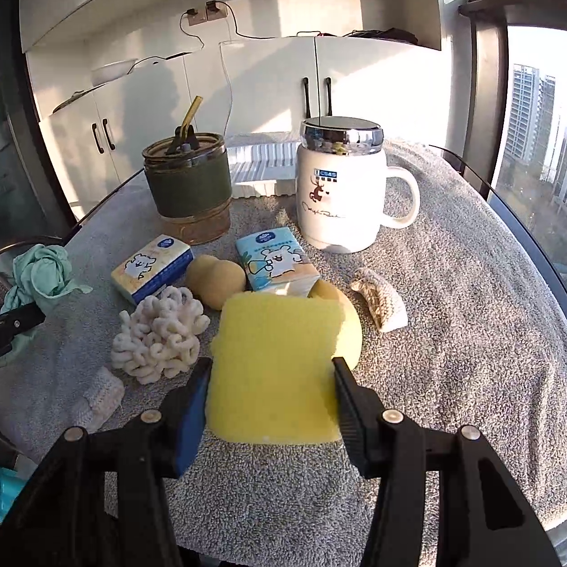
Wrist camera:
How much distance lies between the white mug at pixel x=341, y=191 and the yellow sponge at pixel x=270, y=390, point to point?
The straight-line distance between the white mug at pixel x=341, y=191 and the yellow sponge at pixel x=270, y=390 is 17.8 cm.
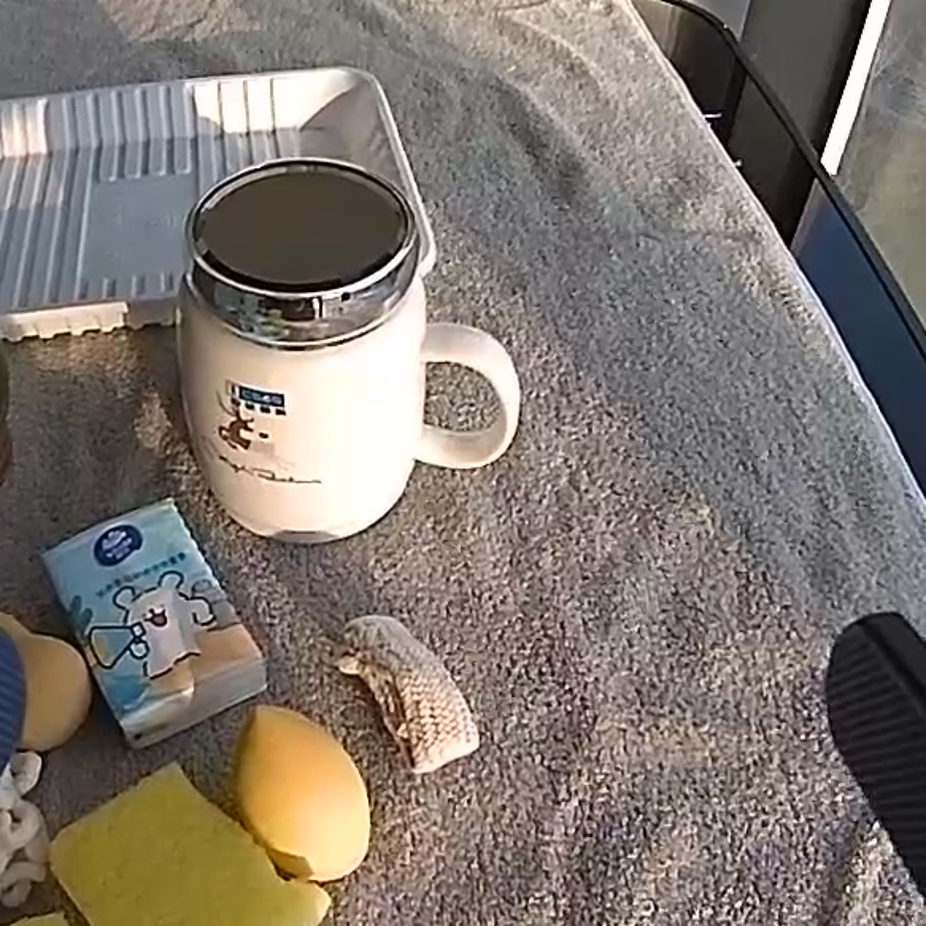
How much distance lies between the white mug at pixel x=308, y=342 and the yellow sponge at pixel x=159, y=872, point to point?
The straight-line distance between the white mug at pixel x=308, y=342 and the yellow sponge at pixel x=159, y=872 is 16.8 cm.
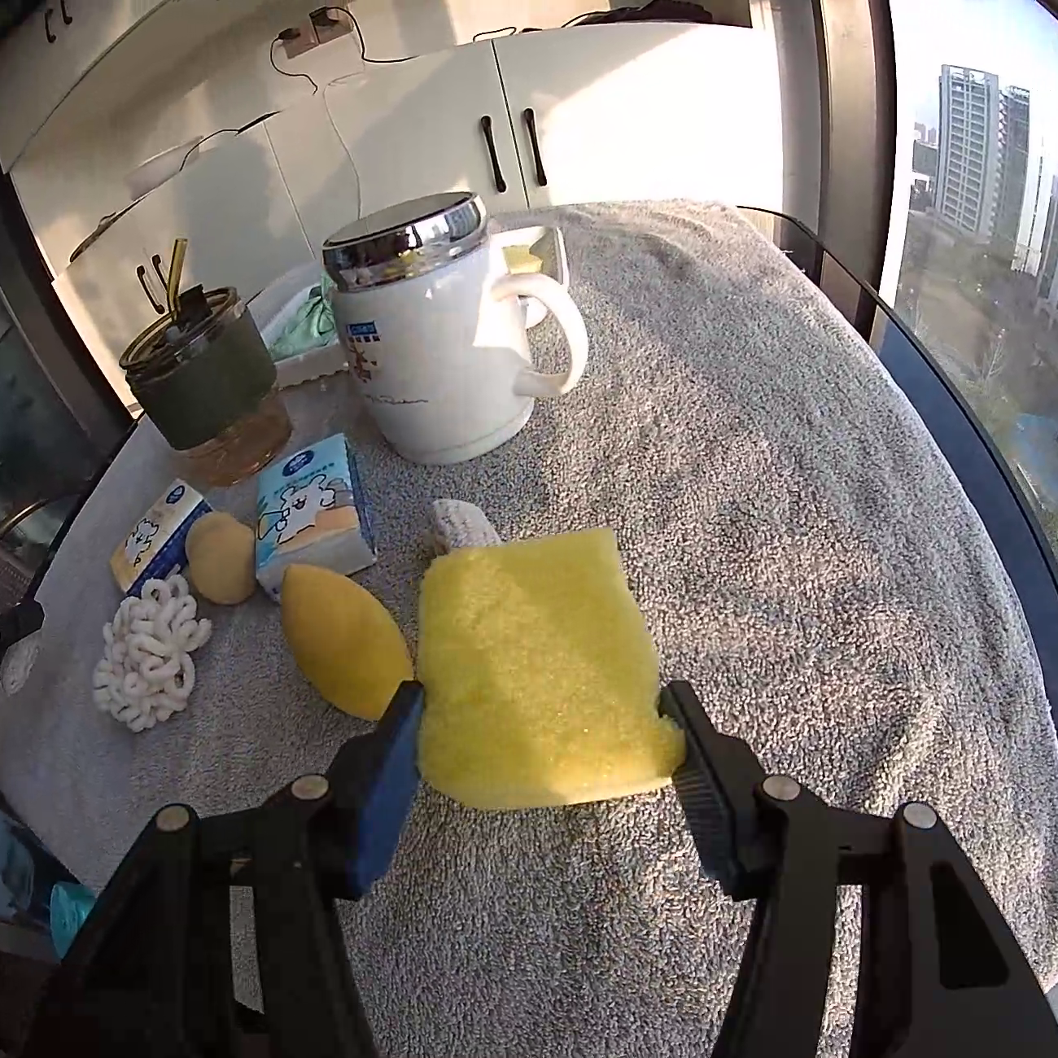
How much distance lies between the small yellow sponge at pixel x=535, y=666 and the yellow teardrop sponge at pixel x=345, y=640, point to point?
The straight-line distance between the small yellow sponge at pixel x=535, y=666 and the yellow teardrop sponge at pixel x=345, y=640 is 7.8 cm.
